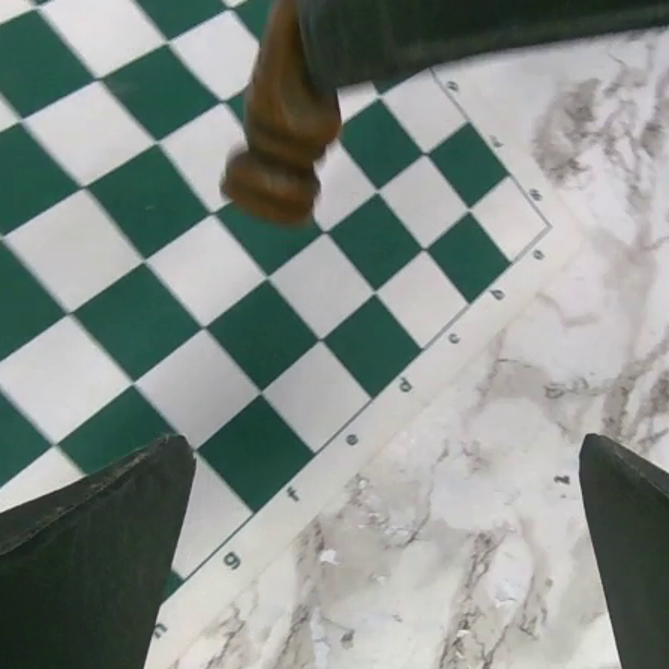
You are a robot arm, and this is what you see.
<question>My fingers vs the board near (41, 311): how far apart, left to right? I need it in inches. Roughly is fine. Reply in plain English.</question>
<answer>Laterally, the board near (41, 311) lies away from the gripper tips by 6 in to the left.</answer>
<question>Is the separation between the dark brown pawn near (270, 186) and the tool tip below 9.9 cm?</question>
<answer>yes</answer>
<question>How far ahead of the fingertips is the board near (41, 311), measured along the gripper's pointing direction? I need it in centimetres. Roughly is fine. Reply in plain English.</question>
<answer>For the fingertips to be even with the board near (41, 311), the arm must advance 10 cm.</answer>
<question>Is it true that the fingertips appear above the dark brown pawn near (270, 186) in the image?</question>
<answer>No.</answer>
